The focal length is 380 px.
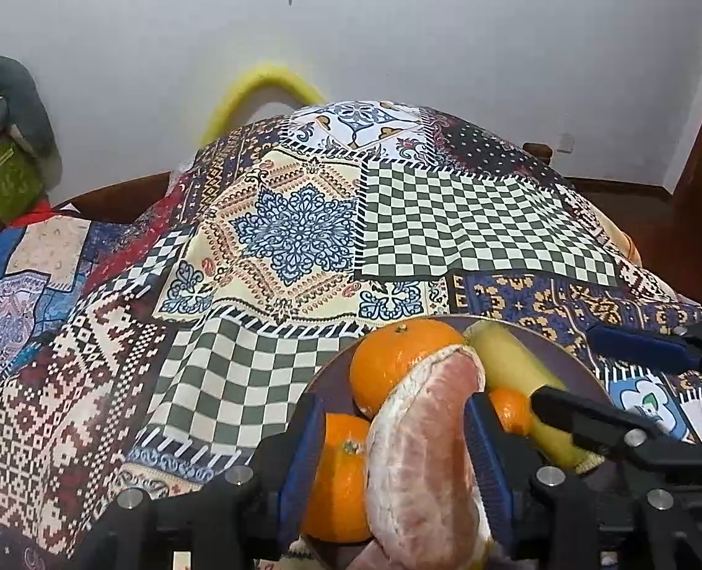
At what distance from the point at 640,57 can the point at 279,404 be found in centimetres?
193.0

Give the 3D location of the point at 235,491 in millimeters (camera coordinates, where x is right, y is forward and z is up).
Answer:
(-26, 71, -44)

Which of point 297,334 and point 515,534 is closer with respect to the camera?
point 515,534

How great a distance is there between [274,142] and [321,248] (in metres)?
0.21

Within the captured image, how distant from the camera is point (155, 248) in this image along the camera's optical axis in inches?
15.18

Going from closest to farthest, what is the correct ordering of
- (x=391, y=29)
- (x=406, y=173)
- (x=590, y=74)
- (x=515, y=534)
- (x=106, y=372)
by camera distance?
1. (x=515, y=534)
2. (x=106, y=372)
3. (x=406, y=173)
4. (x=391, y=29)
5. (x=590, y=74)

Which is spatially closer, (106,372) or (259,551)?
(259,551)

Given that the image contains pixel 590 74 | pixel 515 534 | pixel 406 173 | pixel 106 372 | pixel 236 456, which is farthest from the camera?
pixel 590 74

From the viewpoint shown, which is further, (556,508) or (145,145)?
(145,145)

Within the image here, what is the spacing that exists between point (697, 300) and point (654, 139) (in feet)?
3.07

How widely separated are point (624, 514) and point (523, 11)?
153.3 cm

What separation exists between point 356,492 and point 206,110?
1.35m

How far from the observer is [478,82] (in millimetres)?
1233

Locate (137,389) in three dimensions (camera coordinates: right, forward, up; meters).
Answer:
(-0.143, 0.216, -0.065)

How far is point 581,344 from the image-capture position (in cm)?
24.1

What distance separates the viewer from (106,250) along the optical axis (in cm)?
67.5

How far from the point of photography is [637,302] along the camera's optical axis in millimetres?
276

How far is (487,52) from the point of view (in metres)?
1.15

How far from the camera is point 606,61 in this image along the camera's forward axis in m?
1.14

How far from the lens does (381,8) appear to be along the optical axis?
1017 millimetres

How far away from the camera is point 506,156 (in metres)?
0.49

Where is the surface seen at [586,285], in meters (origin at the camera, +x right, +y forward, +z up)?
(0.222, 0.313, 0.002)

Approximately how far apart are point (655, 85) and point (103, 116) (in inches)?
93.03
